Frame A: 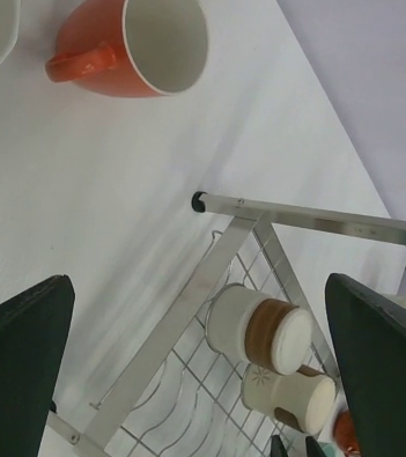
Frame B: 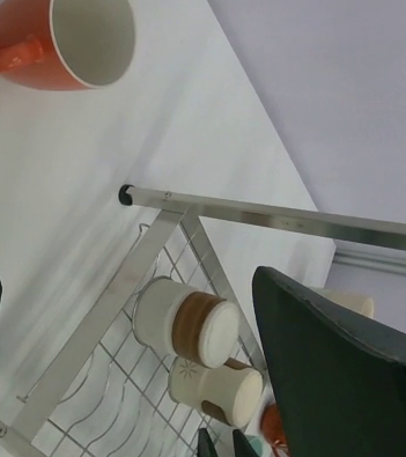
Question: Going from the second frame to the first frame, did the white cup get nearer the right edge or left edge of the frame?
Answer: Right edge.

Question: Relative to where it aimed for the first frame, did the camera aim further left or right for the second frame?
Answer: Right.

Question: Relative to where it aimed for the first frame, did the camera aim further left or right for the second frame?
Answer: Right.

